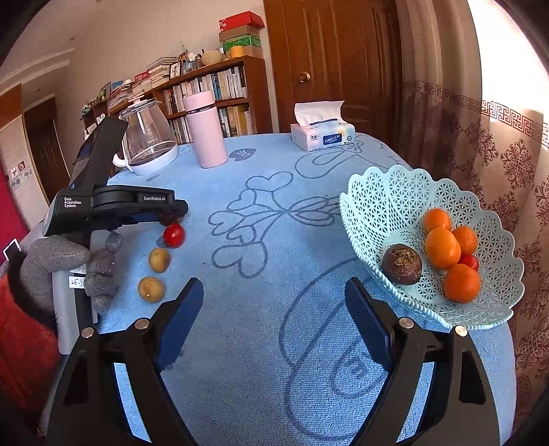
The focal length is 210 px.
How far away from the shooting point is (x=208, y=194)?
327 millimetres

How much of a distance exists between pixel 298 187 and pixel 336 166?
0.093 m

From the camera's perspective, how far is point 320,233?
22.7cm

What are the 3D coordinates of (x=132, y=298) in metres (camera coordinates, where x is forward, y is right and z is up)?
(0.177, -0.147, -0.078)

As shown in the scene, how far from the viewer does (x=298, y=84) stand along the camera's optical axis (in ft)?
3.543

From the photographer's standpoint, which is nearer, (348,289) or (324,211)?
(348,289)

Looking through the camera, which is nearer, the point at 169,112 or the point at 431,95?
the point at 431,95

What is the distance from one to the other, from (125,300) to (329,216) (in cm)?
25.5

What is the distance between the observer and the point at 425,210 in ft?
0.705

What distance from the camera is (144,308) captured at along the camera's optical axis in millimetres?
169

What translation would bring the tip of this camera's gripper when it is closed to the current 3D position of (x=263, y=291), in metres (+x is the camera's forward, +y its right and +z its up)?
(0.050, -0.009, -0.022)

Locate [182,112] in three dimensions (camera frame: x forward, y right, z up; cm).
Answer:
(124.5, -63.3, 79.5)

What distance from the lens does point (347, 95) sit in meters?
1.025

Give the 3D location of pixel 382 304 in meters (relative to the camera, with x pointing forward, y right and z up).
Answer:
(0.082, 0.050, -0.036)

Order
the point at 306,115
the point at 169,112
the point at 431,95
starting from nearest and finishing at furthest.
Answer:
the point at 306,115 → the point at 431,95 → the point at 169,112

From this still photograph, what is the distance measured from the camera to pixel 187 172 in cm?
41.1

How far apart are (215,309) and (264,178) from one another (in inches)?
9.10

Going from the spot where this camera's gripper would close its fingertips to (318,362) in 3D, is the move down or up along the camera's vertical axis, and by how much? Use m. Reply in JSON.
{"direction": "down", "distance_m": 0.060}

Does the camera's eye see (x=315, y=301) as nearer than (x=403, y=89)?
Yes

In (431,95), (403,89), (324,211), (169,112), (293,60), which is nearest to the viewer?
(324,211)

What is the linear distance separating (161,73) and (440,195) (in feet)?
5.422

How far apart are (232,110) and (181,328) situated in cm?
132.0

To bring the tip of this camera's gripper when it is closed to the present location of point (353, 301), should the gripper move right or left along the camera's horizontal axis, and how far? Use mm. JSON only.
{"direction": "right", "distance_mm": 41}

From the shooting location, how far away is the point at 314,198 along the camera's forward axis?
28.3cm

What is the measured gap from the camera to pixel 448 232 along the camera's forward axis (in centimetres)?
15.1

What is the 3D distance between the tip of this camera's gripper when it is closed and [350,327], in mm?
73

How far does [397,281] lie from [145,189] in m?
0.232
